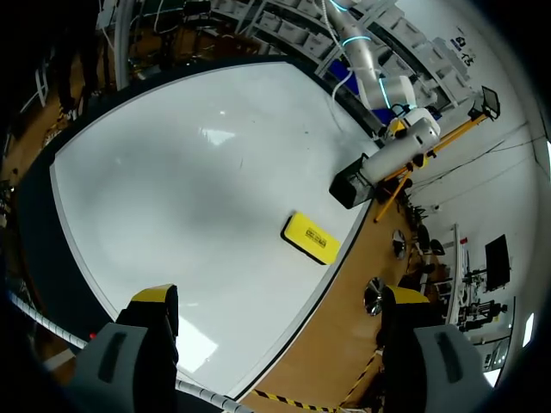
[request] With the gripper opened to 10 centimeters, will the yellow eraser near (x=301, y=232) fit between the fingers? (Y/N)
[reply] Y
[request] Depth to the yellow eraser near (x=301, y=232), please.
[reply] approx. 12 inches
